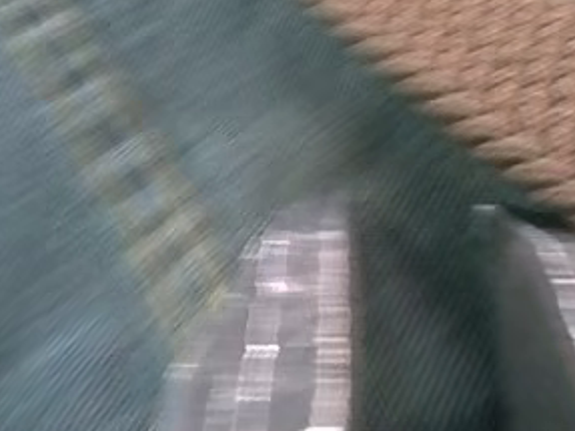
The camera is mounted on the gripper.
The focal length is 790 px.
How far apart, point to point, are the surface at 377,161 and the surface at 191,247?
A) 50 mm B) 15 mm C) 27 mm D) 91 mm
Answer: C
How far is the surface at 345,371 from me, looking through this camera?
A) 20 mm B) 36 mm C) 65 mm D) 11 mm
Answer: C
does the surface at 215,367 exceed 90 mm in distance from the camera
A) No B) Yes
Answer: A
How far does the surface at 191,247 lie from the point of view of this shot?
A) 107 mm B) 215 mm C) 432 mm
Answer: A
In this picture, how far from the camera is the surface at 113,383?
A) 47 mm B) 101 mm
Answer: B
